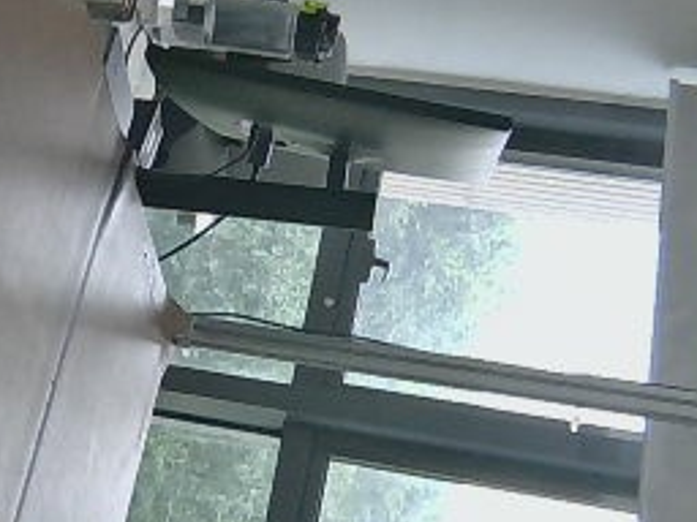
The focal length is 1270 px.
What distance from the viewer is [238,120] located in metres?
1.244

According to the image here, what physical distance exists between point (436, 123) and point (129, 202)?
32.4cm

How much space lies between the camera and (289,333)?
1.467 meters

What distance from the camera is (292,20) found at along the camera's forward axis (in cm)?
156.7

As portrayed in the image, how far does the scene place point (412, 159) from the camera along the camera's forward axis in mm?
1253

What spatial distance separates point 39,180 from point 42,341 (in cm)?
14.3

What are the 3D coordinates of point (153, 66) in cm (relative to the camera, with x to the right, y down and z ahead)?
(-17.3, -17.4, 112.4)

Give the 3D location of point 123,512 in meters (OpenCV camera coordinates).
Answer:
(-0.252, 0.285, 1.405)

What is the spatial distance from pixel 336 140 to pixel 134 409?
1.266 ft

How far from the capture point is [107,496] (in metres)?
1.320

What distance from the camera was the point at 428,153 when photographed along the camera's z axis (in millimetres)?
1210

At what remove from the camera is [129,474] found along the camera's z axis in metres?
1.410

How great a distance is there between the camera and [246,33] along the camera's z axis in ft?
5.176

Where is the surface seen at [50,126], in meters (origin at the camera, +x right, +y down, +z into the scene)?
(-0.228, -0.104, 0.956)

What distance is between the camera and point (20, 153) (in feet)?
2.953
